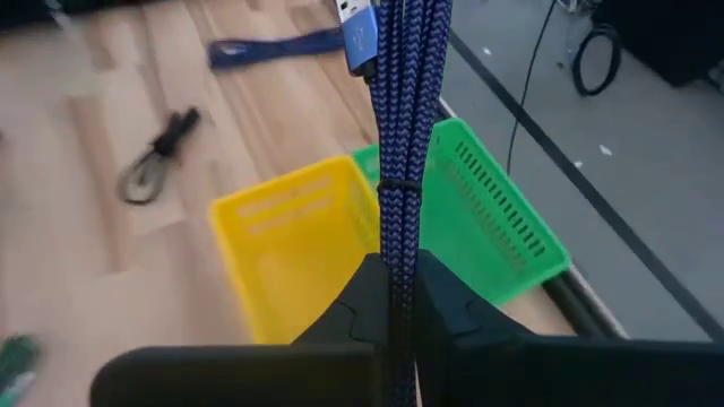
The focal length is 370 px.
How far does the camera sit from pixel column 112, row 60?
~39.1cm
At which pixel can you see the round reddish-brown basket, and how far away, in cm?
I can't see the round reddish-brown basket here.
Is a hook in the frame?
no
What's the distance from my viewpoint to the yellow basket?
~30.7cm
